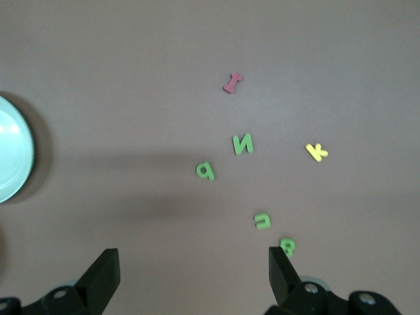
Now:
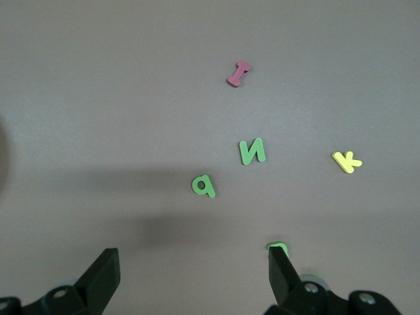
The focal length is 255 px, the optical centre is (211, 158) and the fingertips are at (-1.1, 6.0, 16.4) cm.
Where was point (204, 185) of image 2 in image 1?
[205, 170]
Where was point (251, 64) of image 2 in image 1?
[242, 75]
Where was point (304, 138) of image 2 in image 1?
[283, 134]
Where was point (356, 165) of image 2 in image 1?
[323, 155]
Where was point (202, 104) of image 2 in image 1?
[203, 107]
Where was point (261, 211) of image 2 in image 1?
[250, 191]
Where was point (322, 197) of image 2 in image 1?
[297, 180]
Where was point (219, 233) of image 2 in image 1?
[217, 208]
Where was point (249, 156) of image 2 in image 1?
[240, 148]
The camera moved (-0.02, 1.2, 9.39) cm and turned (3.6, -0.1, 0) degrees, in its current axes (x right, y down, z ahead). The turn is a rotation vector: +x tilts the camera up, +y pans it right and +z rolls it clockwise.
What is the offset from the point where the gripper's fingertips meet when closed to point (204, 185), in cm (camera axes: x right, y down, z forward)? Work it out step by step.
In image 1: (205, 170)
Lens distortion: small
Without the rotation = (205, 170) rotated by (-3.6, 0.1, 0) degrees = (205, 186)
Parallax in x = 205 − 204 = 1 px, too small to triangulate
Estimated depth ≈ 33.6 cm
Right of the camera = (x − centre x) × depth / focal length = (204 − 211) × 33.6 / 255 = -0.9 cm
Down from the camera = (y − centre y) × depth / focal length = (185 − 158) × 33.6 / 255 = 3.6 cm
Offset = (right, down, depth) − fingertips = (-0.9, 3.6, 33.6) − (-1.1, 6.0, 16.4) = (0.2, -2.4, 17.2) cm
If I closed now, would that point be between the fingertips? no
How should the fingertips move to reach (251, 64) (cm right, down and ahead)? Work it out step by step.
In image 1: (242, 75)
Lens distortion: small
Without the rotation = (242, 75) rotated by (-3.6, 0.1, 0) degrees = (242, 92)
Parallax in y = 92 − 64 = 28 px
Pixels from centre = 92 − 158 = -66 px
Depth = (focal length × move down − pixels from centre × move ahead) / parallax = (255 × 1.2 − (-66) × 9.39) / 28 = (306 − (-619.74)) / 28 = 925.74 / 28 = 33.1 cm
Right of the camera = (x − centre x) × depth / focal length = (251 − 211) × 33.1 / 255 = 5.2 cm
Down from the camera = (y − centre y) × depth / focal length = (64 − 158) × 33.1 / 255 = -12.2 cm
Offset = (right, down, depth) − fingertips = (5.2, -12.2, 33.1) − (-1.1, 6.0, 16.4) = (6.3, -18.2, 16.7) cm
If I closed now, would that point be between the fingertips? no
